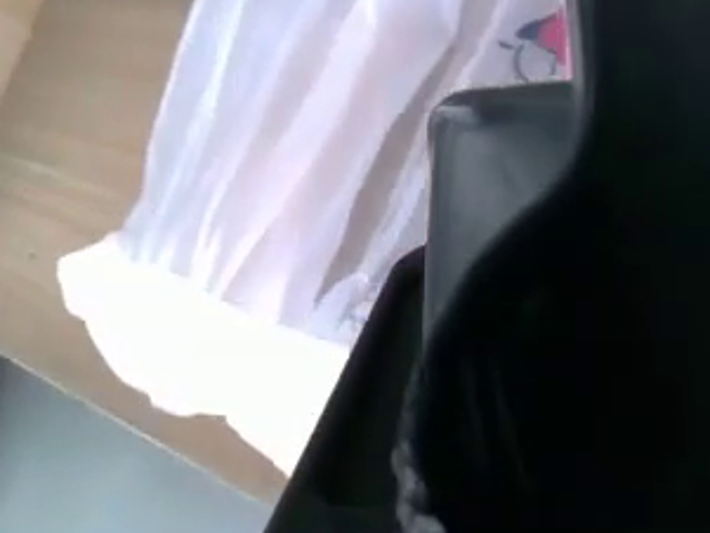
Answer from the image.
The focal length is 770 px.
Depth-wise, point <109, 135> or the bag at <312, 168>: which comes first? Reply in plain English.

That's the bag at <312, 168>.

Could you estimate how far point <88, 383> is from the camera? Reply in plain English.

That's 0.486m.

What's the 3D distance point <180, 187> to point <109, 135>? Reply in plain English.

Somewhere around 0.187m.

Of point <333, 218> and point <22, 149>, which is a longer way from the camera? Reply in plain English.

Point <22, 149> is further.

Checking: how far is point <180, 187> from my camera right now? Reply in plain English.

Roughly 0.397m from the viewpoint.

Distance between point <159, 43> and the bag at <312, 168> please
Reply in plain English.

Roughly 0.211m.

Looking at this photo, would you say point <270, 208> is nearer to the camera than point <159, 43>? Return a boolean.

True

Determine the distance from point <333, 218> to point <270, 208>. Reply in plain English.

Around 0.032m.

